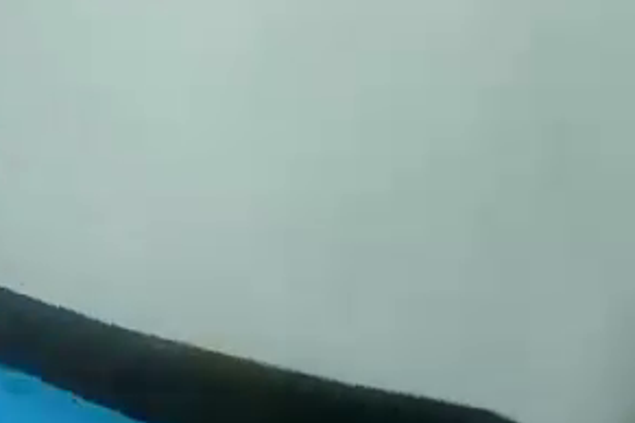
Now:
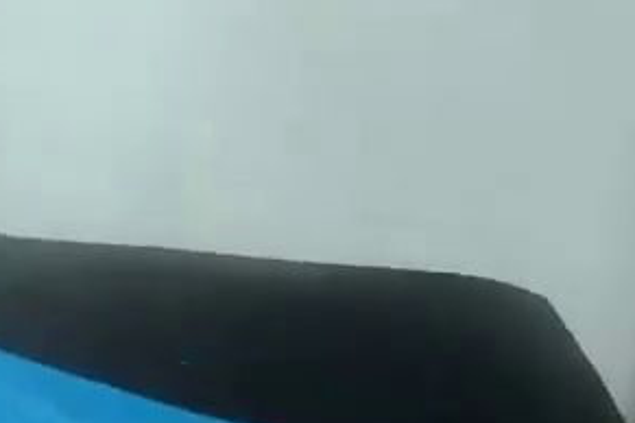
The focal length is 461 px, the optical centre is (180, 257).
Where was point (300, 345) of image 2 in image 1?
out of view
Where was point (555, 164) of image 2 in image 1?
[548, 323]
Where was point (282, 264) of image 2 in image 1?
[320, 384]
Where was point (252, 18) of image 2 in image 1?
[326, 179]
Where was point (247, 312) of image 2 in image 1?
[294, 421]
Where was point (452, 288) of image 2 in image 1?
[449, 417]
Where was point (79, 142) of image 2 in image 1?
[165, 253]
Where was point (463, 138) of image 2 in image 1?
[477, 298]
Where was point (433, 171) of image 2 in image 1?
[449, 322]
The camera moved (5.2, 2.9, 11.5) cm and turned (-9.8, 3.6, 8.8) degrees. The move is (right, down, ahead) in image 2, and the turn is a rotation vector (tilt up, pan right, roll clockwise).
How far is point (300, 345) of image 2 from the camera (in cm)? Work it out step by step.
In image 1: out of view, so can't triangulate
Depth ~ 26.7 cm
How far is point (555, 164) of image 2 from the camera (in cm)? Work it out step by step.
In image 1: (548, 323)
Lens distortion: too large to triangulate
Depth ~ 32.3 cm
